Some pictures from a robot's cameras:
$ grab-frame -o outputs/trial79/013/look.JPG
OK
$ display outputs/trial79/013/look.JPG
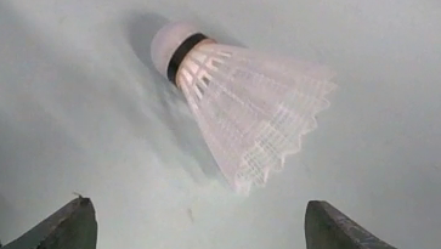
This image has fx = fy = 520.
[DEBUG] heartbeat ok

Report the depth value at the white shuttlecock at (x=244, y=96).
22.6 cm
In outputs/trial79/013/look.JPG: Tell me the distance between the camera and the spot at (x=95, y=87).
23.6 cm
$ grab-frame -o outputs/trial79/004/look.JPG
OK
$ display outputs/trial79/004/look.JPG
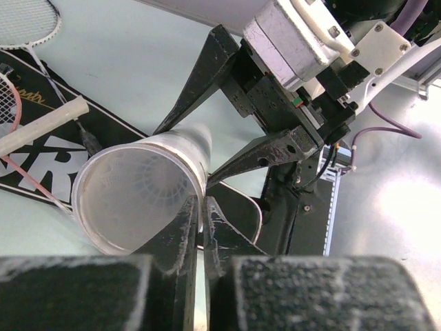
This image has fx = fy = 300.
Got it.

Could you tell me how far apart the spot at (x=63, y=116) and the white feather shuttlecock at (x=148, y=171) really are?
36.6 cm
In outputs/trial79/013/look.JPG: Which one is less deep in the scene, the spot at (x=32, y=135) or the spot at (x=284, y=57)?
the spot at (x=32, y=135)
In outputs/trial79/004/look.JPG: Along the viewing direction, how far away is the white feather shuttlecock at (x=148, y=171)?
17.8 cm
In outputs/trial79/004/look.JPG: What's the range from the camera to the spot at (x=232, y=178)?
53.7 cm
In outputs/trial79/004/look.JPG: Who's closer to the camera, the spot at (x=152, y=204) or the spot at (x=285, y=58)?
the spot at (x=285, y=58)
